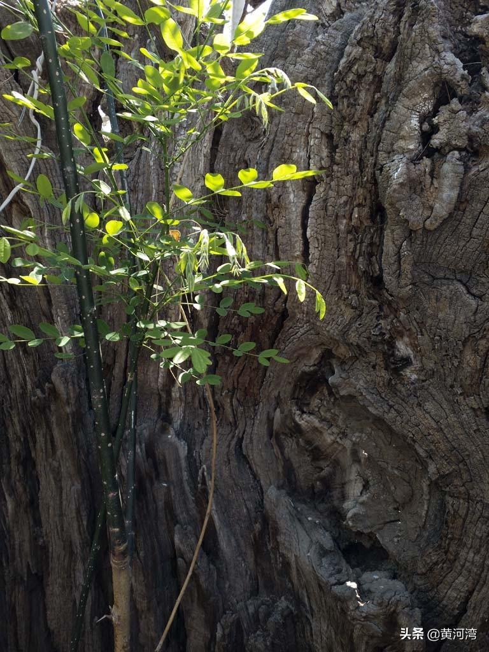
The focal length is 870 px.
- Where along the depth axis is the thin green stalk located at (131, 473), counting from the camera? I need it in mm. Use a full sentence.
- The thin green stalk located at (131, 473) lies at roughly 1160 millimeters from the camera.
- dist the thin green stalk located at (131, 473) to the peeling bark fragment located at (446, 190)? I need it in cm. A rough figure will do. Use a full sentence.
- Between the thin green stalk located at (131, 473) and the peeling bark fragment located at (446, 190), the distance is 55 centimeters.
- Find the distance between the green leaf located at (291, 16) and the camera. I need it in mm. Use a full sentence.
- The z-distance from the camera to the green leaf located at (291, 16) is 885 millimeters.
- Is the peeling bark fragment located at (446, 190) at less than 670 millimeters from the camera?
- no
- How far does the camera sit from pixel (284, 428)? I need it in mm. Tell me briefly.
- In camera coordinates, pixel (284, 428) has a depth of 1226 millimeters.
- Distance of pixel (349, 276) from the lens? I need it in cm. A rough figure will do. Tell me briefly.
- The depth of pixel (349, 276) is 116 centimeters.
